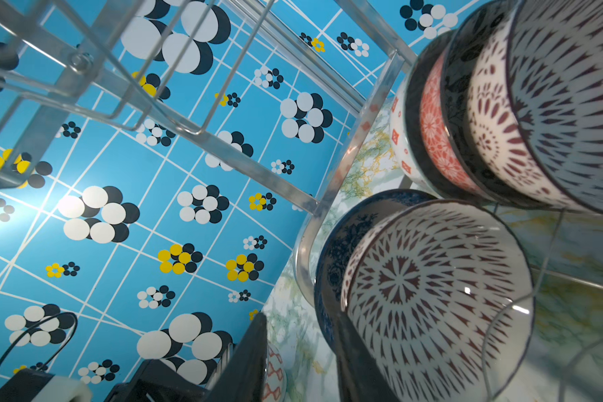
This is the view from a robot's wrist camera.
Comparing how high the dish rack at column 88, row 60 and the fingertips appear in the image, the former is higher.
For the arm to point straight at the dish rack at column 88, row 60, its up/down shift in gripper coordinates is 95 millimeters up.
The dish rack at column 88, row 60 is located 169 millimeters from the end effector's fingertips.
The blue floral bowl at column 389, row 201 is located 97 millimeters from the end effector's fingertips.
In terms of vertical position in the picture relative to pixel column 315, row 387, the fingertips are further up.
